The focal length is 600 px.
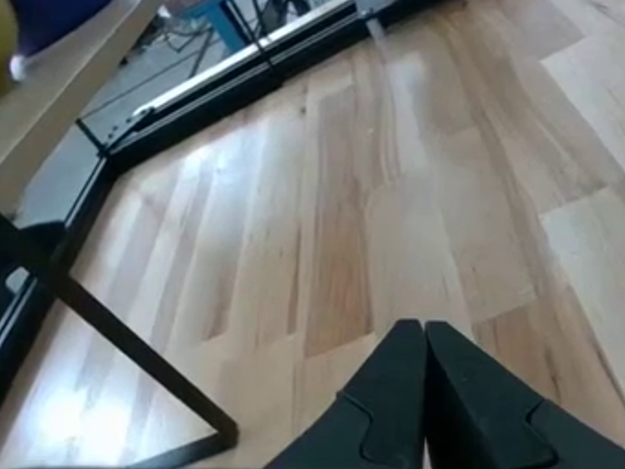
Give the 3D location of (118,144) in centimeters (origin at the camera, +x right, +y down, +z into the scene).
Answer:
(-20.1, -9.4, 65.3)

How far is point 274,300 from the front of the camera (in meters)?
0.34

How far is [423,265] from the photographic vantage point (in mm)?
292

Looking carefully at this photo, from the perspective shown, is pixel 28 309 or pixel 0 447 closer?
pixel 0 447

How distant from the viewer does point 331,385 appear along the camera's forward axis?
265 millimetres

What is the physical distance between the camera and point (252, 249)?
0.39 metres

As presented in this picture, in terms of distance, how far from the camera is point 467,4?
1.684ft

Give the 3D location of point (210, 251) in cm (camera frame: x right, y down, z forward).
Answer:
(-6.8, 1.2, 41.7)

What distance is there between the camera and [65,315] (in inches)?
18.16

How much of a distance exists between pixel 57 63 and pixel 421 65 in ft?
0.85

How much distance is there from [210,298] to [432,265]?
14.9 cm

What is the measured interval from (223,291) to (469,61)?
0.24m

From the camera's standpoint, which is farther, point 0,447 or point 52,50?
point 52,50

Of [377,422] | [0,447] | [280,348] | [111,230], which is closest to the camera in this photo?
[377,422]

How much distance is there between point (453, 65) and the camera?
0.44 meters

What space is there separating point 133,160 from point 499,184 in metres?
0.44

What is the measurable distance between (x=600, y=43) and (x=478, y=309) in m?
0.21

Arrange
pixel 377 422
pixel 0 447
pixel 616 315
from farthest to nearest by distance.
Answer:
pixel 0 447
pixel 616 315
pixel 377 422

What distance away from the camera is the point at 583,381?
0.655 feet

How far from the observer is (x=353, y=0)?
604 millimetres

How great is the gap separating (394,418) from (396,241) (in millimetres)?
254

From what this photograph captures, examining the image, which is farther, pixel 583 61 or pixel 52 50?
pixel 52 50

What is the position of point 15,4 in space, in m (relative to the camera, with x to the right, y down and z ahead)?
(-0.203, -0.158, 0.437)
